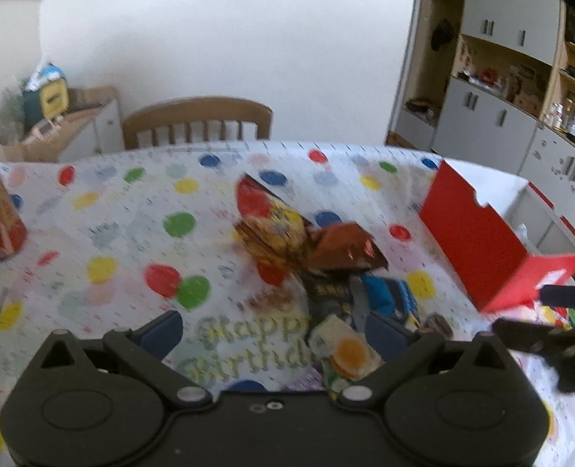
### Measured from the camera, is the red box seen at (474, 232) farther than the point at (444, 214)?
No

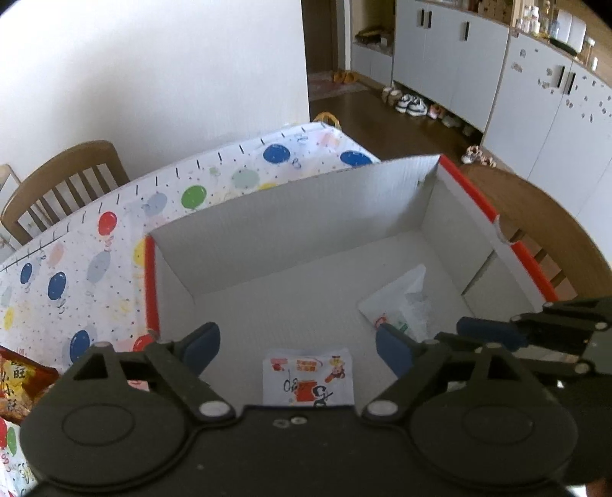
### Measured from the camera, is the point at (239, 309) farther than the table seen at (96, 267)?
No

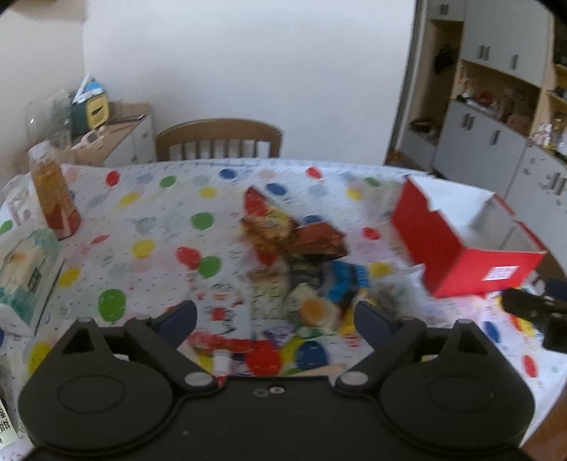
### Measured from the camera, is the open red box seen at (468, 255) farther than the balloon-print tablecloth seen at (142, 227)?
No

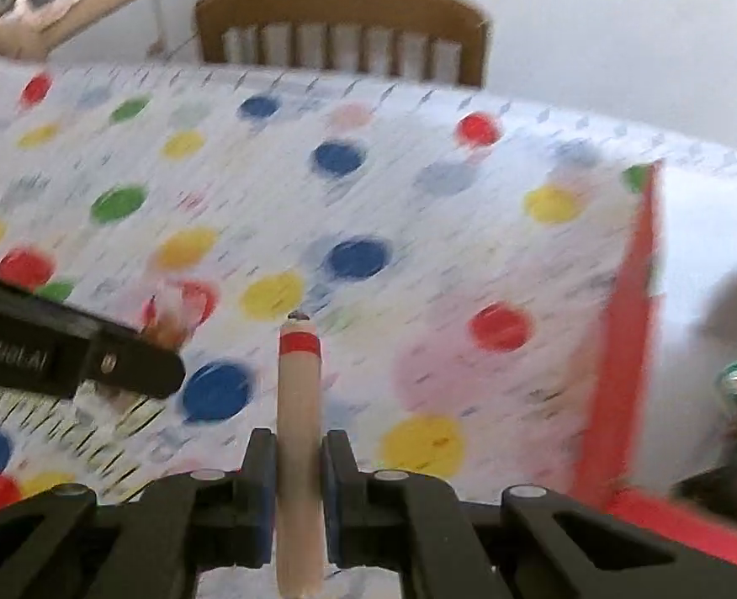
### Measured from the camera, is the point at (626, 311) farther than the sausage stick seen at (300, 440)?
Yes

